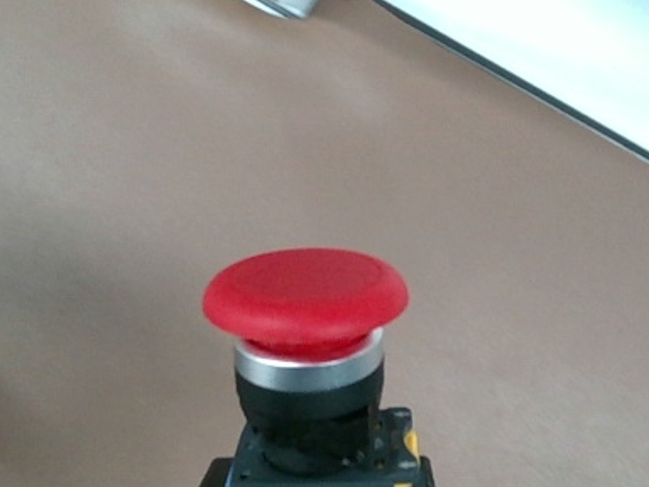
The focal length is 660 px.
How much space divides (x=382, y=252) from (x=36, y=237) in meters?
0.240

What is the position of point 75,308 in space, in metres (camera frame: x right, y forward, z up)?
(-0.169, 0.454, -0.044)

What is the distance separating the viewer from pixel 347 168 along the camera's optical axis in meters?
0.469

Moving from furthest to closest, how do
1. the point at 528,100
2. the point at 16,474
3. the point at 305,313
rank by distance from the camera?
the point at 528,100
the point at 16,474
the point at 305,313

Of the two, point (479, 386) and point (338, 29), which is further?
point (338, 29)

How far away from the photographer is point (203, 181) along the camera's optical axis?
46.8 centimetres

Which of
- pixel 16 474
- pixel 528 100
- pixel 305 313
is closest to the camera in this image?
pixel 305 313

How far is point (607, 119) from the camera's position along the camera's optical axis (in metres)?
0.478

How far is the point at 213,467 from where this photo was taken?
15.2cm

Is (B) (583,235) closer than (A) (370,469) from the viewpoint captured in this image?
No

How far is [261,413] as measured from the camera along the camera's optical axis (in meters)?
0.129

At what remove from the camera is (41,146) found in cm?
47.3

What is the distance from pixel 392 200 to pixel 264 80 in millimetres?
128

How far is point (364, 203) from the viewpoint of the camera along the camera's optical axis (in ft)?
1.523

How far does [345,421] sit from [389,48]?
399 mm

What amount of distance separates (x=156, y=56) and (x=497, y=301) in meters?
0.302

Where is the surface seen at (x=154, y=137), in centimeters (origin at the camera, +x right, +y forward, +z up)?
(-12.0, 47.3, 7.5)

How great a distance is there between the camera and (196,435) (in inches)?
17.31

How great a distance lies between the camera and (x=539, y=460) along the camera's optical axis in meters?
0.435

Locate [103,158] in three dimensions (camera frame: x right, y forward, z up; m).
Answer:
(-0.155, 0.471, 0.060)

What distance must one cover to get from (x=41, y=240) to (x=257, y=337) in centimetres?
38.5

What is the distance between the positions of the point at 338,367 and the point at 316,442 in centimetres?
1.7
